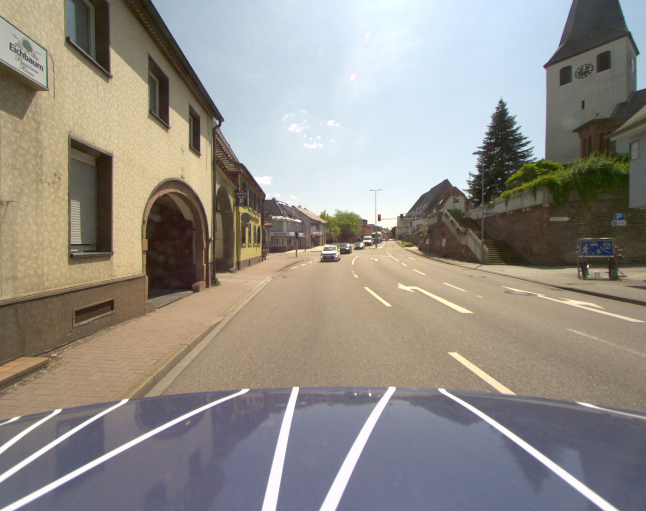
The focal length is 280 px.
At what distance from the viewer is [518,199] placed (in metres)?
22.3

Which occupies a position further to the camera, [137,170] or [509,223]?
[509,223]

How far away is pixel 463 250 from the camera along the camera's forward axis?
91.3 ft

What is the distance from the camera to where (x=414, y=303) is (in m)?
8.13

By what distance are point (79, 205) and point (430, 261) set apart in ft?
95.3

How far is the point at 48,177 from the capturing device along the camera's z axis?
133 inches

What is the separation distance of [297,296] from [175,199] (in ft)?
15.3

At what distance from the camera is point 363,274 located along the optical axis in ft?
51.6

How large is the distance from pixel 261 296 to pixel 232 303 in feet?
4.26

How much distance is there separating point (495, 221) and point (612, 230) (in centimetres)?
947

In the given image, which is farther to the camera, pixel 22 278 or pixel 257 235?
pixel 257 235

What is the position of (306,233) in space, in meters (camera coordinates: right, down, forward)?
(-3.54, -4.28, 54.79)

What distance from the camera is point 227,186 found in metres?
13.4

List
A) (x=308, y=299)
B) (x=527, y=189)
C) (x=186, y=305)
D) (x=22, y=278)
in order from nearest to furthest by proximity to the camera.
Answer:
(x=22, y=278)
(x=186, y=305)
(x=308, y=299)
(x=527, y=189)

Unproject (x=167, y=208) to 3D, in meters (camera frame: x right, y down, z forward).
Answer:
(-5.51, -1.66, 9.42)

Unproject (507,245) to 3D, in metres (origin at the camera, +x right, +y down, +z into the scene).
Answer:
(14.75, -0.91, 24.75)

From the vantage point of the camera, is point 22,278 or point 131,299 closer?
point 22,278

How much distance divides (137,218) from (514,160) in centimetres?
4220

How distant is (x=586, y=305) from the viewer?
8.73 meters

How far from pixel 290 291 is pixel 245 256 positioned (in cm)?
824

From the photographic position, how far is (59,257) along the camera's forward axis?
11.7 ft

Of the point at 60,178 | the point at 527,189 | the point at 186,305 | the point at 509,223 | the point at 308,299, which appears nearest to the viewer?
the point at 60,178

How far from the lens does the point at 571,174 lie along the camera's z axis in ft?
64.1
